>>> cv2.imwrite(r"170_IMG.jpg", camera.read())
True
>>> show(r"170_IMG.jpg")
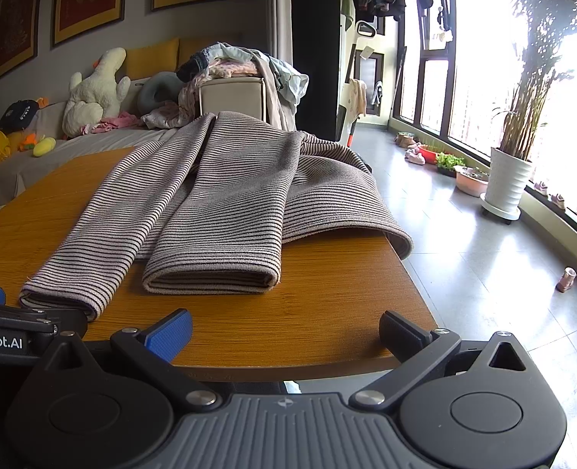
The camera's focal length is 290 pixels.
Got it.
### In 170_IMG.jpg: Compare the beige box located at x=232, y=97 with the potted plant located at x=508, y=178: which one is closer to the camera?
beige box

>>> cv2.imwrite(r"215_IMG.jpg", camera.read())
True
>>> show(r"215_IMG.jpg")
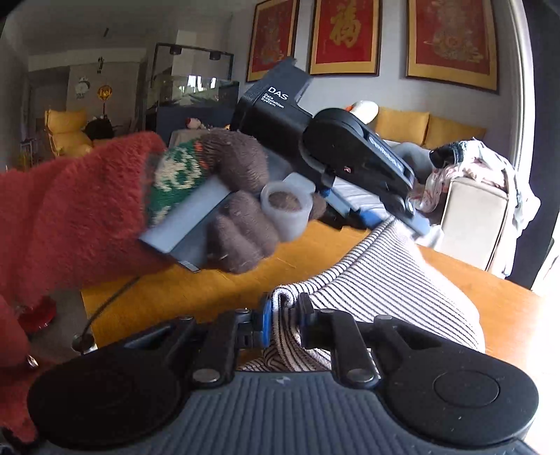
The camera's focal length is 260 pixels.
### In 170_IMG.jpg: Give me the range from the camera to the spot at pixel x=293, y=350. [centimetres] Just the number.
14.2

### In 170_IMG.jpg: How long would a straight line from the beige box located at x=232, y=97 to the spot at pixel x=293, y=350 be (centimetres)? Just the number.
99.9

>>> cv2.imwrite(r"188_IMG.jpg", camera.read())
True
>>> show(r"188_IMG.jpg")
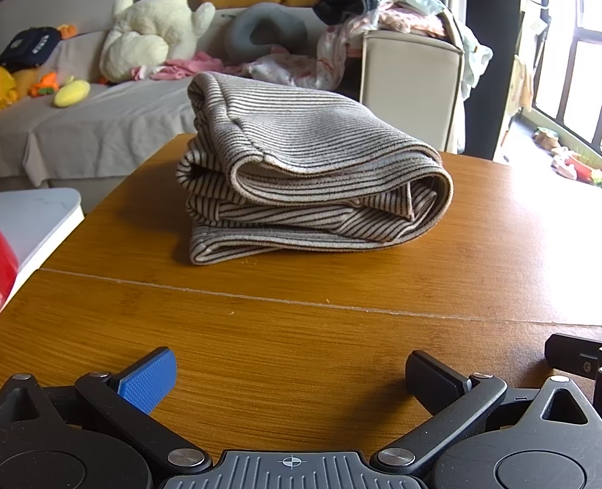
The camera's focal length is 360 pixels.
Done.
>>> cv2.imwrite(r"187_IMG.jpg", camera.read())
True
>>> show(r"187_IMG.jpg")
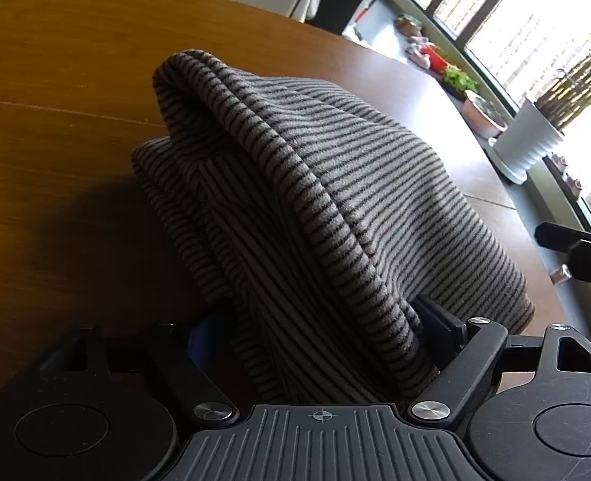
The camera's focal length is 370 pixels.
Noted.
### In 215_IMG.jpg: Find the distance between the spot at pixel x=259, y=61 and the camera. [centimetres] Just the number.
234.6

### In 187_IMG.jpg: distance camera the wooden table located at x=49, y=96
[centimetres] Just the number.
18.6

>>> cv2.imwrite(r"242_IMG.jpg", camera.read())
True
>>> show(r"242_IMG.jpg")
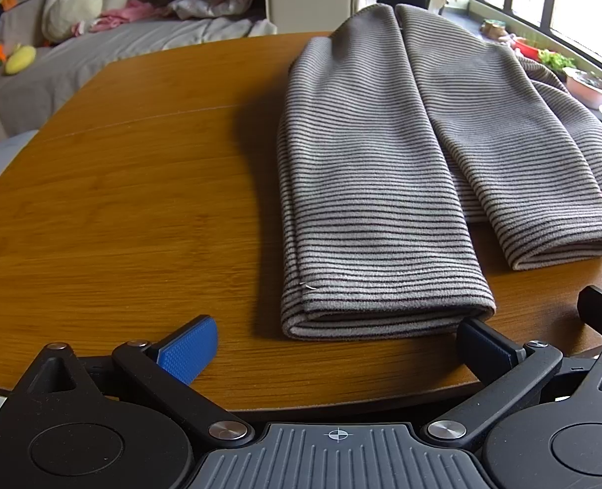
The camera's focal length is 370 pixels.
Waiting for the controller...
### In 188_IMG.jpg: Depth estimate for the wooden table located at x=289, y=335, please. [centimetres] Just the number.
16.7

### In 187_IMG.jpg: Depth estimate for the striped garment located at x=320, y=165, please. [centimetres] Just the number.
11.6

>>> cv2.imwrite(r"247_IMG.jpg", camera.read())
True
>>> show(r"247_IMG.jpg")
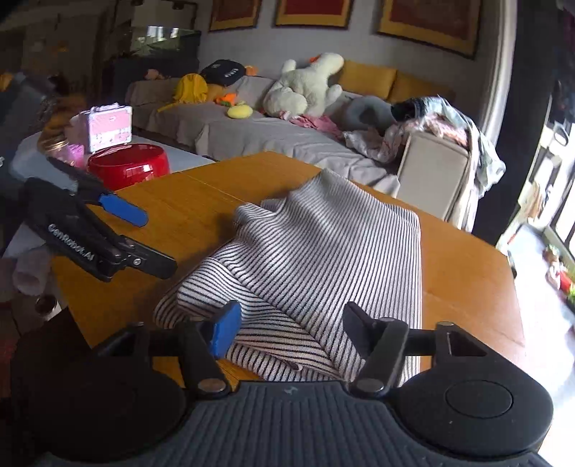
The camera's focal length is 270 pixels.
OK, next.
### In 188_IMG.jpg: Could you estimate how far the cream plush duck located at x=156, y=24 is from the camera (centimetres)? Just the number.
114.9

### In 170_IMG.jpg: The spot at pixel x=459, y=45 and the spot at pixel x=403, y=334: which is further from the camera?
spot at pixel x=459, y=45

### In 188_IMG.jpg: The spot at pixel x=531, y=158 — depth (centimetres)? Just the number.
217.4

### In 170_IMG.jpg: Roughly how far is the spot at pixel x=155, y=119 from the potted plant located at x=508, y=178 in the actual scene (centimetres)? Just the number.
192.6

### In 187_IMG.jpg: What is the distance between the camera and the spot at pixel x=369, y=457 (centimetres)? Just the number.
4.9

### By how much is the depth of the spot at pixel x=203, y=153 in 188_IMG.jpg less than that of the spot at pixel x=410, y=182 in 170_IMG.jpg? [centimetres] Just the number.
173.8

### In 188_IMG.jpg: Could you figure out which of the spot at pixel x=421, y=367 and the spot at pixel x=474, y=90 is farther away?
spot at pixel x=474, y=90

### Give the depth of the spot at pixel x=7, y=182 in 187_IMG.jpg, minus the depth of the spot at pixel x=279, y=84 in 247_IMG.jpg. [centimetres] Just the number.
-147.5

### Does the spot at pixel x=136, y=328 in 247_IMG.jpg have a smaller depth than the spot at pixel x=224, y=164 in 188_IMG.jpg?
yep

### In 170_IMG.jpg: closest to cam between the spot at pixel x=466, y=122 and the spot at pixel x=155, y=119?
spot at pixel x=155, y=119

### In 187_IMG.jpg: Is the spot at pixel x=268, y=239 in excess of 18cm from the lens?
nope

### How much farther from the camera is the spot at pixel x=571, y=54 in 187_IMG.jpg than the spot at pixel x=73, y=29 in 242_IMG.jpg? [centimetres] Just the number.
50.4

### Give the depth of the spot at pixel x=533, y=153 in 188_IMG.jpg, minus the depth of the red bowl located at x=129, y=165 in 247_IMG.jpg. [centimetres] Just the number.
175.3

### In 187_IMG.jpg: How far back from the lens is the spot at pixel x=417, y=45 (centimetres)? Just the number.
241.3

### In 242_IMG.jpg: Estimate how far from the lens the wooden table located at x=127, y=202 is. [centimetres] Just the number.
23.0

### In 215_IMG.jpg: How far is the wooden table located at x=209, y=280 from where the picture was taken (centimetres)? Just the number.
31.3

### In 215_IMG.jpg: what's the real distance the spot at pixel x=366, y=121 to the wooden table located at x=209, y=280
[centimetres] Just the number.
164.4

